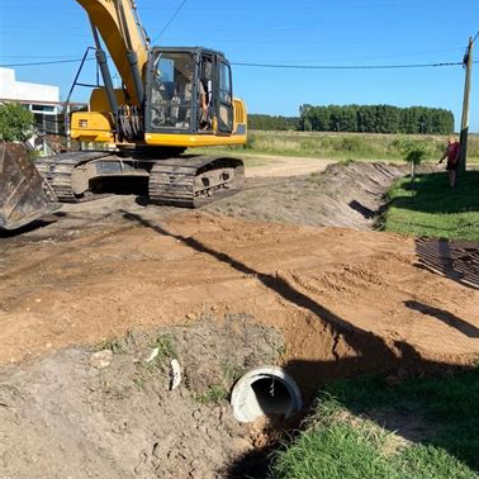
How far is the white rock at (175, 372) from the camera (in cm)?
594.9
